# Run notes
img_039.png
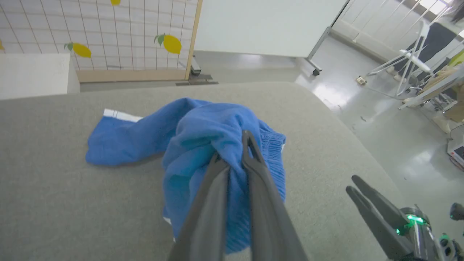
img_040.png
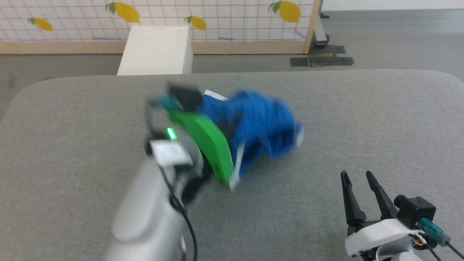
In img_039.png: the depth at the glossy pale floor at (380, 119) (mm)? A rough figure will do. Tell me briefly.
Somewhere near 1480 mm.
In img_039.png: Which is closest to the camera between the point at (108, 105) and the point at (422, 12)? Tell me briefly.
Going with the point at (108, 105).
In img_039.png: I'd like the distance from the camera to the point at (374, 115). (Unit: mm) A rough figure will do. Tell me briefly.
About 1485 mm.
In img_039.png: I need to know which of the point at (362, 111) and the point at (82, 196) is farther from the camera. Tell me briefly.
Looks like the point at (362, 111).
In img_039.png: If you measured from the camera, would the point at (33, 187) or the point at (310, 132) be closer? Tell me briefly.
It looks like the point at (33, 187) is nearer.
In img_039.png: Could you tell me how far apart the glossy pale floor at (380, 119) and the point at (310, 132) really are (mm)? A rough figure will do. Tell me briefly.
Roughly 1513 mm in a straight line.
